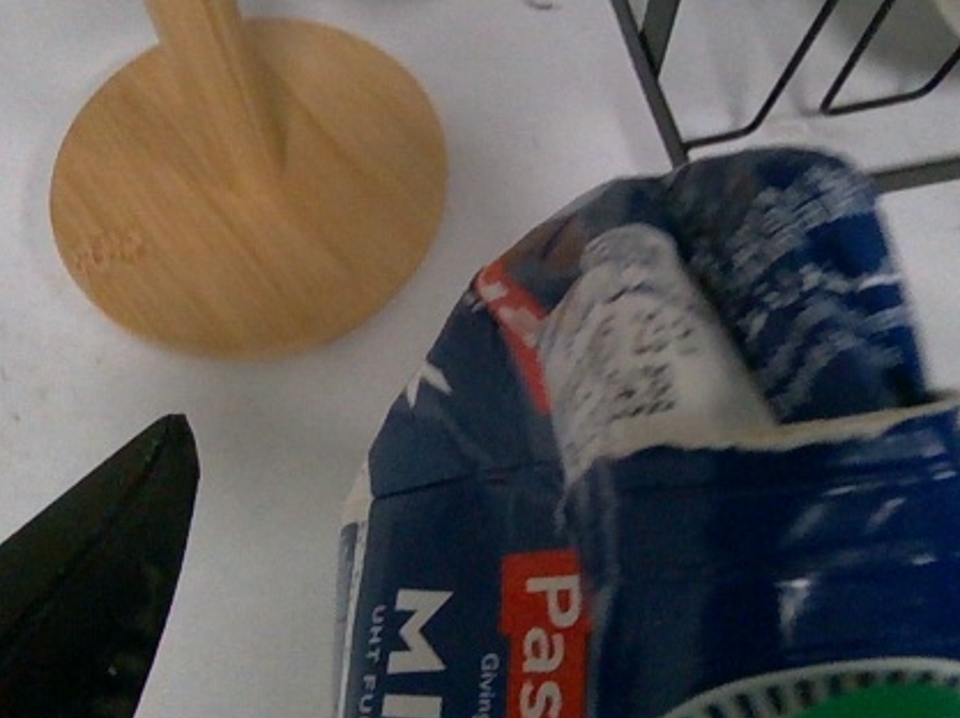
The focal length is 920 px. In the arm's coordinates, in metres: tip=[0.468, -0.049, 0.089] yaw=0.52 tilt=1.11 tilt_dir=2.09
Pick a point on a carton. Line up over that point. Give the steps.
Carton: at (749, 470)
Going straight down, the gripper lands at: (552, 426)
Offset right in the image ≈ 0.006 m
Offset up in the image ≈ -0.020 m
Image right, in the arm's axes = (cos(yaw), sin(yaw)) = (cos(0.52), sin(0.52)) = (0.868, 0.497)
Image up, in the arm's axes = (-sin(yaw), cos(yaw)) = (-0.497, 0.868)
Move = offset right * image right + offset up * image up = 0.006 * (0.868, 0.497) + (-0.020) * (-0.497, 0.868) = (0.015, -0.014) m
Goal = tip + move = (0.468, -0.049) + (0.015, -0.014) = (0.483, -0.063) m
Distance to move = sqrt(0.015^2 + (-0.014)^2) = 0.021 m
Lined up before the move (within 0.02 m)? 0.021 >= 0.02, so no
